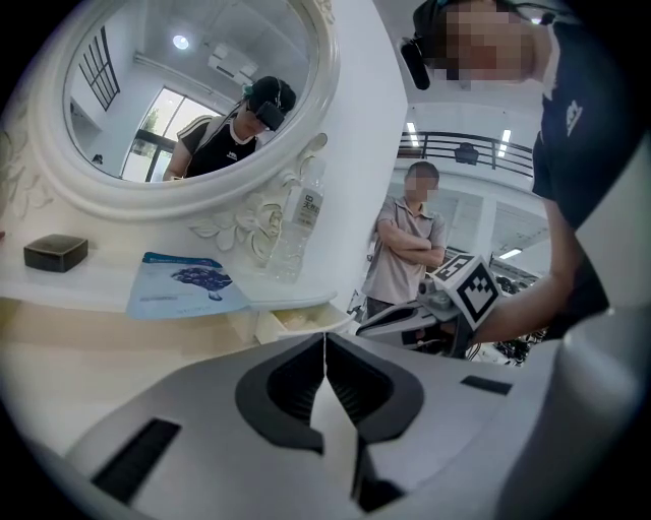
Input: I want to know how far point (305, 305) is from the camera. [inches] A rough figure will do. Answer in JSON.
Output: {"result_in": 9}
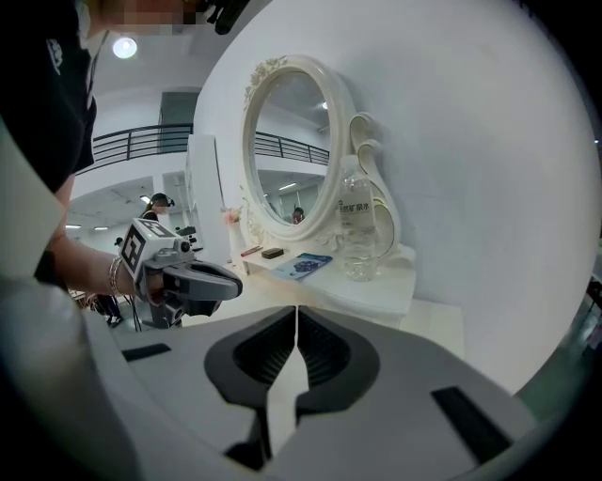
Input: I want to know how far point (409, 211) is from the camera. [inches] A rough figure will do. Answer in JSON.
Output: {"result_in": 10}
